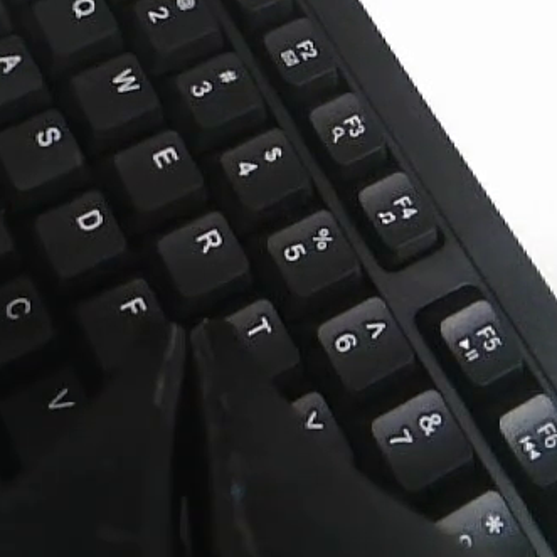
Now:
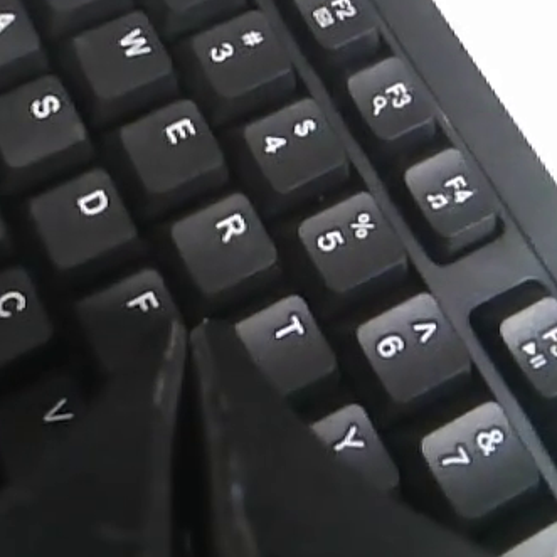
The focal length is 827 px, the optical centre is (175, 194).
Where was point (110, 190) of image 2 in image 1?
[104, 209]
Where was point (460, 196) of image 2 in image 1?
[406, 213]
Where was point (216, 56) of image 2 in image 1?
[196, 92]
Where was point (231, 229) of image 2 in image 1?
[209, 242]
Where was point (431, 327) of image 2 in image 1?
[381, 326]
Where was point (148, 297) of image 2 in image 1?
[138, 301]
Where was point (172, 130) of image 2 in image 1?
[158, 157]
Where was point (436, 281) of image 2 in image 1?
[385, 287]
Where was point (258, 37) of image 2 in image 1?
[233, 76]
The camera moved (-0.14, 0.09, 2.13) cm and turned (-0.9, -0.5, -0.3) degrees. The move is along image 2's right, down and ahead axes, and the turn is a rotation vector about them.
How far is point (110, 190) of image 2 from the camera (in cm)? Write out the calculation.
Match in image 1: (104, 209)
Lens distortion: small
Without the rotation = (104, 209) rotated by (0.9, 0.5, 0.3) degrees = (111, 196)
Parallax in y = 196 − 190 = 6 px, too small to triangulate
Depth by eye ≈ 13.6 cm
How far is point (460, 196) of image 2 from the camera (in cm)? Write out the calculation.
Match in image 1: (406, 213)
Lens distortion: small
Without the rotation = (406, 213) rotated by (0.9, 0.5, 0.3) degrees = (414, 201)
Parallax in x = 414 − 460 = -46 px
Pixels from centre = 414 − 175 = 239 px
Depth = (focal length × move right − pixels from centre × move ahead) / parallax = (827 × (-0.14) − 239 × 2.13) / (-46) = (-115.78 − 509.07) / (-46) = -624.85 / (-46) = 13.6 cm
